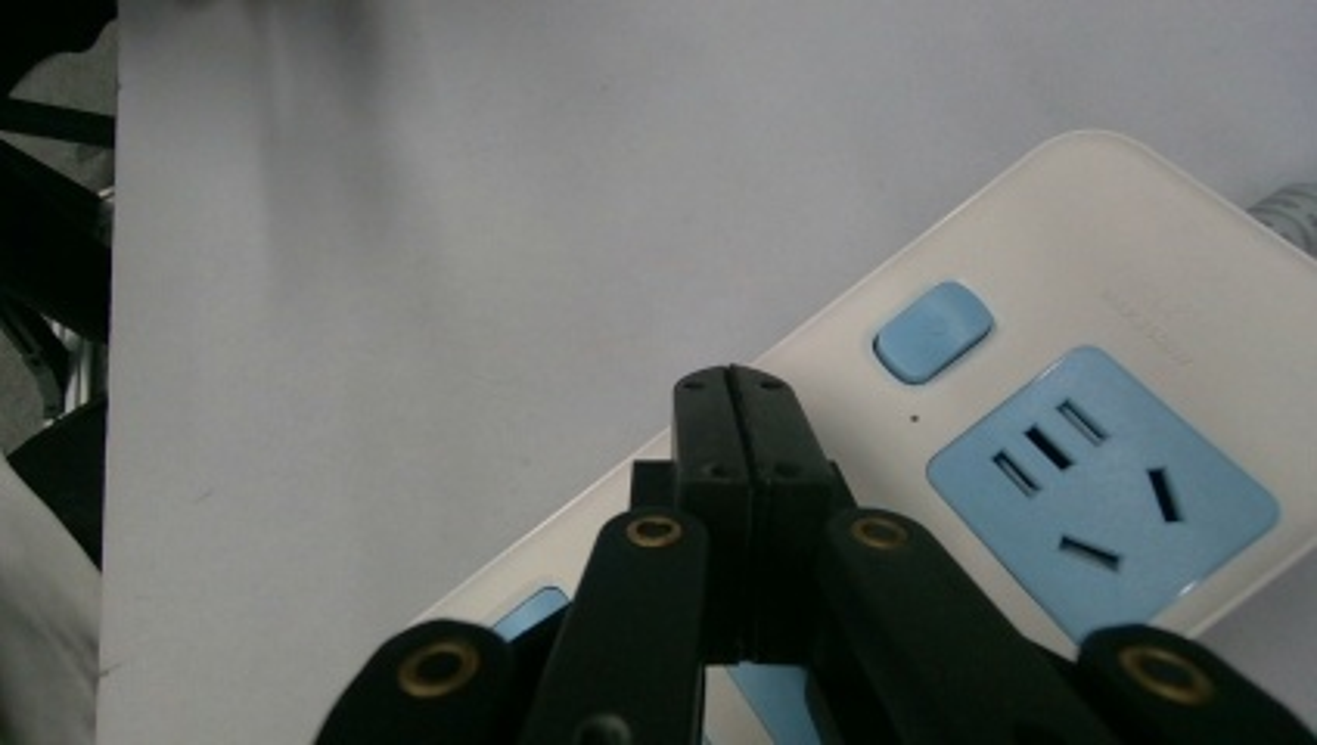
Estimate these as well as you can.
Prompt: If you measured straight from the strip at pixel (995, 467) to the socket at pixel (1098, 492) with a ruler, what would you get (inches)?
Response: About 0.5 in apart.

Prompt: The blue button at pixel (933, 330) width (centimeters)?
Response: I'd say 1.2 cm.

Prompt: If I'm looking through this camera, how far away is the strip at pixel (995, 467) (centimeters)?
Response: The strip at pixel (995, 467) sits about 10.2 cm away.

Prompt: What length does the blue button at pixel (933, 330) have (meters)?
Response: It's about 0.019 m long.

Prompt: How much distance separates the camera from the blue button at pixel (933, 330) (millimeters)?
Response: Roughly 111 mm from the viewpoint.

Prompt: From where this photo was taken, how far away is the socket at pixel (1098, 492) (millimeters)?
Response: It's 98 mm away.

